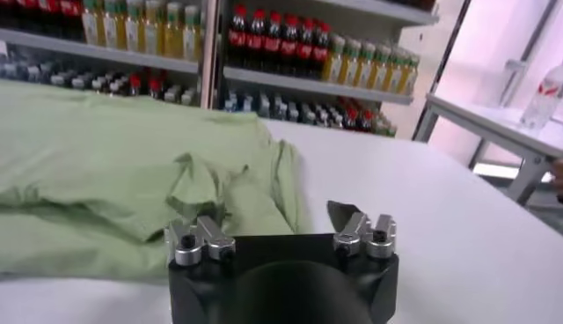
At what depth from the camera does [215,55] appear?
1087 millimetres

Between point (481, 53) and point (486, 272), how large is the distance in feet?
7.24

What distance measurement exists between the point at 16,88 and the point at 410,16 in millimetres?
1344

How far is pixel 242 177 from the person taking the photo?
301 mm

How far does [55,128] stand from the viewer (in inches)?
12.75

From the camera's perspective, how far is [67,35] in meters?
1.12

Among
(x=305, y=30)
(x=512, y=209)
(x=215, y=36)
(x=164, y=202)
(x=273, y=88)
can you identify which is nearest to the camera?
(x=164, y=202)

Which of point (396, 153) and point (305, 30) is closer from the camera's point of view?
point (396, 153)

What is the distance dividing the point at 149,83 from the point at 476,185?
1.25 m

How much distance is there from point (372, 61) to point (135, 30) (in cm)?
99.1

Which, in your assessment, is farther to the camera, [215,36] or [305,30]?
[305,30]

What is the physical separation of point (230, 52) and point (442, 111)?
0.89 metres

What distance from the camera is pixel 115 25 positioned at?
44.00 inches

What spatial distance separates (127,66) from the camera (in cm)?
140.8

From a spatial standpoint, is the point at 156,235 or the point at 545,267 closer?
the point at 156,235

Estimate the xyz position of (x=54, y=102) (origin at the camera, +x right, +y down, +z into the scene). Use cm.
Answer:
(-30.3, -8.2, 38.0)

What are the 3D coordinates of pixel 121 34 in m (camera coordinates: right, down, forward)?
(-0.644, -0.515, 1.142)

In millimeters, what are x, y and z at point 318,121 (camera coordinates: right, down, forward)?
(159, -207, 1365)

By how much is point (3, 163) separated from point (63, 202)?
8.7 cm

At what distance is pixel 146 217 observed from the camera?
0.740 feet

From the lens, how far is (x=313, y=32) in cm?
122.9

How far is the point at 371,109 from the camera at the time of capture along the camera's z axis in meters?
1.54

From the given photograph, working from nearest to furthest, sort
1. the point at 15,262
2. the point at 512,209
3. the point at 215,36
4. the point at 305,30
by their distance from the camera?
the point at 15,262 < the point at 512,209 < the point at 215,36 < the point at 305,30
